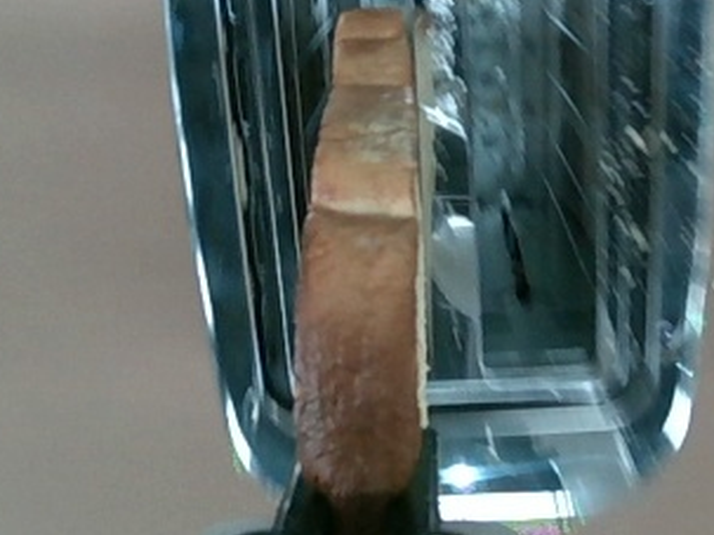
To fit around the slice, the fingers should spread 2.0 cm.
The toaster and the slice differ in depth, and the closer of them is the slice.
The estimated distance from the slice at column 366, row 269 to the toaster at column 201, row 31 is 12.5 cm.
